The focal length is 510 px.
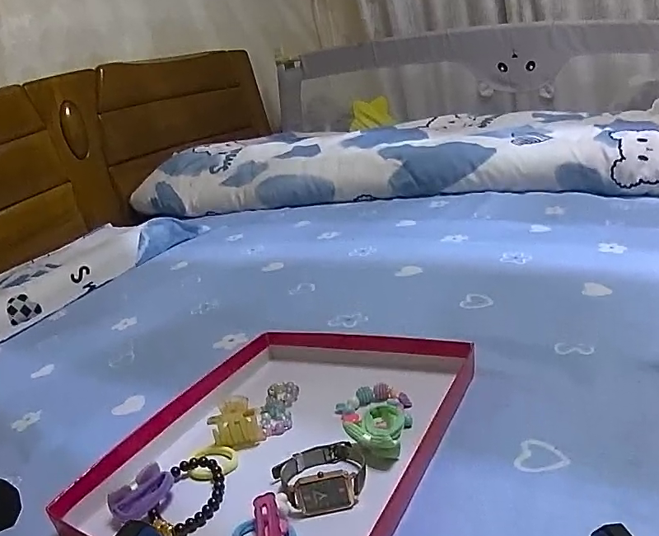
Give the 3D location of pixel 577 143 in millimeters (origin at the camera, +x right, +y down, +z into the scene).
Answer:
(528, -295, 997)

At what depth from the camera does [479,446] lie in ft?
1.018

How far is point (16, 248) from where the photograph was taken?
1202mm

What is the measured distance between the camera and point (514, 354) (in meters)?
0.418

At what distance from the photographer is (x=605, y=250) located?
0.626m

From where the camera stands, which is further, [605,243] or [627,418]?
[605,243]

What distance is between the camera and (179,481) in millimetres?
324

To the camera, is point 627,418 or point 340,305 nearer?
point 627,418

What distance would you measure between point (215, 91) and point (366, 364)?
5.465 ft

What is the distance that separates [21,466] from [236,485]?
229 millimetres

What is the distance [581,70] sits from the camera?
1438mm

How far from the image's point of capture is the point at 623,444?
10.94 inches

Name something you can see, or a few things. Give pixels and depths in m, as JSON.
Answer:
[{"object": "red-walled tray", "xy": [402, 488], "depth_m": 0.258}, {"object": "watch", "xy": [324, 486], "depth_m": 0.271}]

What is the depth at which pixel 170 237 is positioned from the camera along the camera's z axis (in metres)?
1.153

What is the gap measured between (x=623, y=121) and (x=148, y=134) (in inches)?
55.21

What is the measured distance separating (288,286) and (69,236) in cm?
93.7

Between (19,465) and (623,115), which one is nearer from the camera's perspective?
(19,465)

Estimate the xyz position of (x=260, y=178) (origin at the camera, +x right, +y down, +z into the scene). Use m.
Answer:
(-0.184, -0.243, 1.344)
